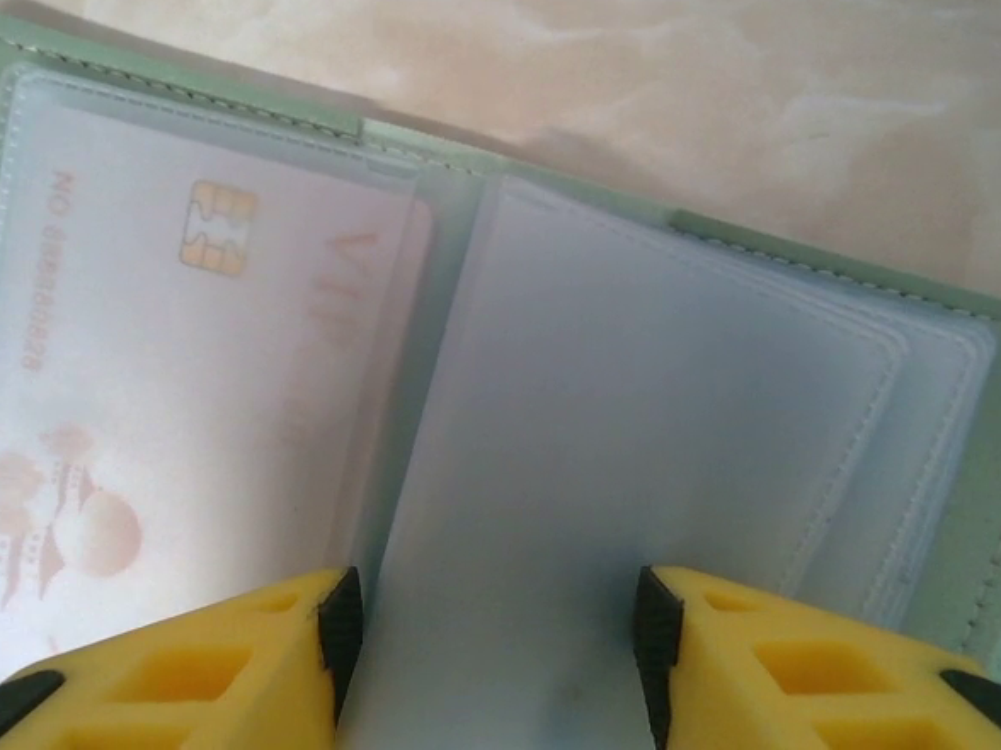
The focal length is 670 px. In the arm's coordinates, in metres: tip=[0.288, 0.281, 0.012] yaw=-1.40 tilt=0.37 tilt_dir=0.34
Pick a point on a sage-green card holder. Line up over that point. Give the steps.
Sage-green card holder: at (278, 334)
Where the gripper would land: (503, 601)
Gap right in the picture ≈ -0.030 m
Gap up in the picture ≈ 0.038 m
Picture right, in the arm's axes = (cos(yaw), sin(yaw)) = (cos(-1.40), sin(-1.40)) = (0.170, -0.985)
Picture up, in the arm's axes = (-sin(yaw), cos(yaw)) = (0.985, 0.170)
Move = gap right * picture right + gap up * picture up = -0.030 * (0.170, -0.985) + 0.038 * (0.985, 0.170) = (0.032, 0.036) m
Target = tip + move = (0.288, 0.281) + (0.032, 0.036) = (0.320, 0.317) m
Distance to move = sqrt(0.032^2 + 0.036^2) = 0.048 m
Lined up before the move (within 0.02 m)? 0.048 >= 0.02, so no
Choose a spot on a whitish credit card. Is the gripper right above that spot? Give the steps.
Whitish credit card: at (194, 317)
Where the gripper would land: (503, 601)
Gap right in the picture ≈ -0.042 m
Gap up in the picture ≈ 0.041 m
Picture right, in the arm's axes = (cos(yaw), sin(yaw)) = (cos(-1.40), sin(-1.40)) = (0.170, -0.985)
Picture up, in the arm's axes = (-sin(yaw), cos(yaw)) = (0.985, 0.170)
Move = gap right * picture right + gap up * picture up = -0.042 * (0.170, -0.985) + 0.041 * (0.985, 0.170) = (0.033, 0.048) m
Target = tip + move = (0.288, 0.281) + (0.033, 0.048) = (0.321, 0.329) m
Distance to move = sqrt(0.033^2 + 0.048^2) = 0.058 m
Lined up (within 0.02 m)? 0.058 >= 0.02, so no
